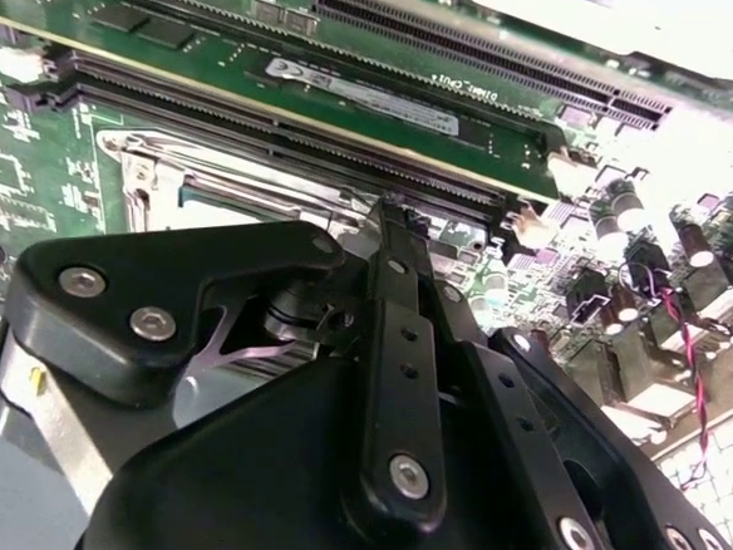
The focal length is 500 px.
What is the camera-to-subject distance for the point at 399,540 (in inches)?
2.34

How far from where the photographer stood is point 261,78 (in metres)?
0.112

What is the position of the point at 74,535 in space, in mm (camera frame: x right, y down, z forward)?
(-112, 100, 188)

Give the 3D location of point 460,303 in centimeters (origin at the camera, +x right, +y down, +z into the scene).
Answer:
(2.3, 0.7, 12.3)

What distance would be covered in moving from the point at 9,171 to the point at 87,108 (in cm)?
5.1

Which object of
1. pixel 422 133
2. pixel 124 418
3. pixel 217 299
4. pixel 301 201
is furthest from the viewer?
pixel 301 201

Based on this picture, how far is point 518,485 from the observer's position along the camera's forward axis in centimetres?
7.0

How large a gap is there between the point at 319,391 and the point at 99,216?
147 millimetres

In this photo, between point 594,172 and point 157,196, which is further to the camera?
point 157,196

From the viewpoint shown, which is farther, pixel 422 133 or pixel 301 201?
pixel 301 201

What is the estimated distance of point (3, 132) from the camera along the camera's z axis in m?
0.164

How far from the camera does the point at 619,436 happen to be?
99 millimetres

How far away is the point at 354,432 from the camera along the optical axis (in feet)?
0.226

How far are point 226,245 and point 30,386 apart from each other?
0.039m

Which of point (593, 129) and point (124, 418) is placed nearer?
point (124, 418)

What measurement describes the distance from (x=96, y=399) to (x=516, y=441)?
62 mm

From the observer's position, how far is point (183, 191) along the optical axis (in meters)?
0.162

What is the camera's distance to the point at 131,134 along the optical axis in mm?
155

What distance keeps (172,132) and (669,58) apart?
13.6cm

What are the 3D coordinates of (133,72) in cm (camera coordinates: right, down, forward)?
(-6.5, -5.7, 13.6)

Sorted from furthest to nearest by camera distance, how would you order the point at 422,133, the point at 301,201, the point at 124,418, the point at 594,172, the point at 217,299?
the point at 301,201, the point at 594,172, the point at 422,133, the point at 217,299, the point at 124,418

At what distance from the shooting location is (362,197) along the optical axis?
0.524 feet
